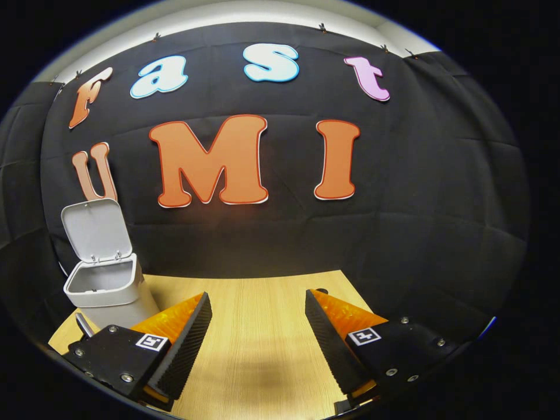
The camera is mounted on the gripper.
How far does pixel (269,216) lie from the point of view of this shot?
~57.6 centimetres.
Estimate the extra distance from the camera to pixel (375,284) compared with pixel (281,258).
~11.4 centimetres.
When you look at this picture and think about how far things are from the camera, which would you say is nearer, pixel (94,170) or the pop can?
I don't see a pop can.
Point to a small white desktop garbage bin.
(107,280)
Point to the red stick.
I can't tell, because I don't see any red stick.
